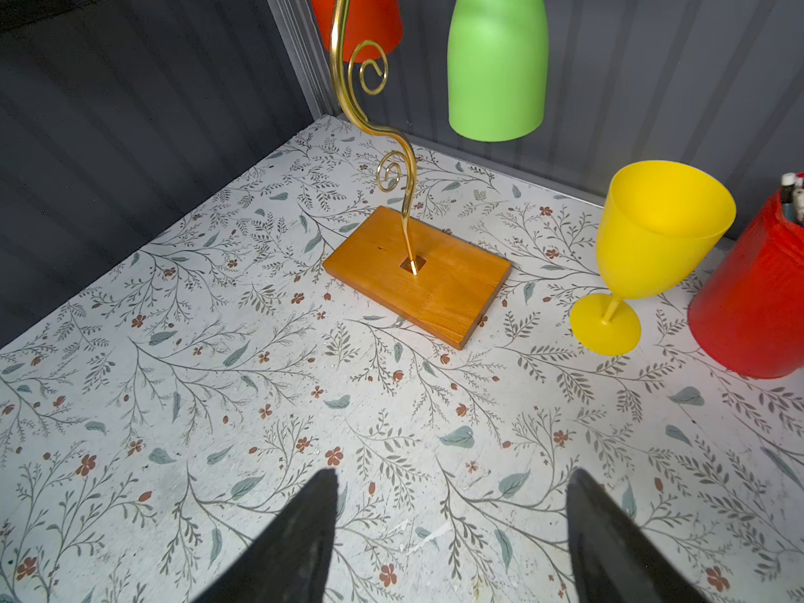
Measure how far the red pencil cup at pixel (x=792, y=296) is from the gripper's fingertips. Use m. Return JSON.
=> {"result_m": 0.31}
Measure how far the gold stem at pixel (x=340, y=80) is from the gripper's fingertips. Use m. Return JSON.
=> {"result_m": 0.26}
